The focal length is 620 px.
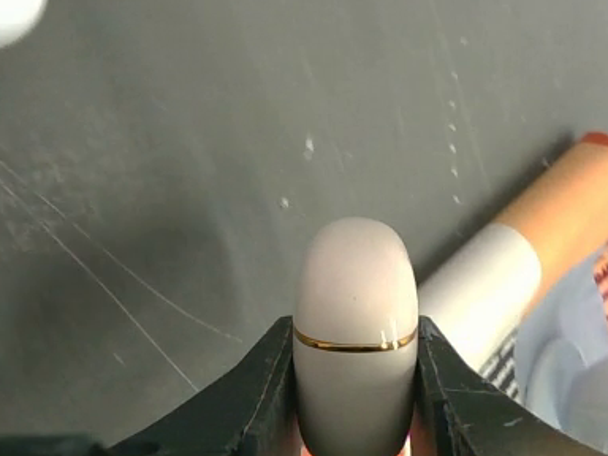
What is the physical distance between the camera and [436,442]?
0.08 m

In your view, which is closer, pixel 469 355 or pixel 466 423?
pixel 466 423

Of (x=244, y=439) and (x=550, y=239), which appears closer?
(x=244, y=439)

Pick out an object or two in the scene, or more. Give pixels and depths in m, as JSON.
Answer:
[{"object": "dark counter", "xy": [312, 62], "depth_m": 0.187}, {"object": "pale peach capsule", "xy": [355, 287], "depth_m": 0.105}]

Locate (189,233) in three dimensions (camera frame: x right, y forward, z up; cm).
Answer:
(-2.8, 15.8, -0.2)

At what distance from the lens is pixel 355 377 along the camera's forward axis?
0.11 m

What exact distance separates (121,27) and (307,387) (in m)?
0.09

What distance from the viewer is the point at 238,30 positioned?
0.17m

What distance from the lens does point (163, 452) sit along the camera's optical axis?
0.240 feet

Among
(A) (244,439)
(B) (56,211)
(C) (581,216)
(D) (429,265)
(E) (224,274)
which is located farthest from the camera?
(C) (581,216)

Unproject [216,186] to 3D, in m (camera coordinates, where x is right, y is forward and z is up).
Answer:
(-0.023, 0.164, 0.011)

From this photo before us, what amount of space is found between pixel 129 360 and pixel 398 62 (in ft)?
0.44

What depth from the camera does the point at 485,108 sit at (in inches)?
10.08

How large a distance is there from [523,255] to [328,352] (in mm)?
149

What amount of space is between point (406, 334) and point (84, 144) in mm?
82

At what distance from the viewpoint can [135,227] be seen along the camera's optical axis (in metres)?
0.15

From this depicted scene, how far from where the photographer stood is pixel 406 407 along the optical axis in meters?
0.11

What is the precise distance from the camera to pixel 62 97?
0.14 meters
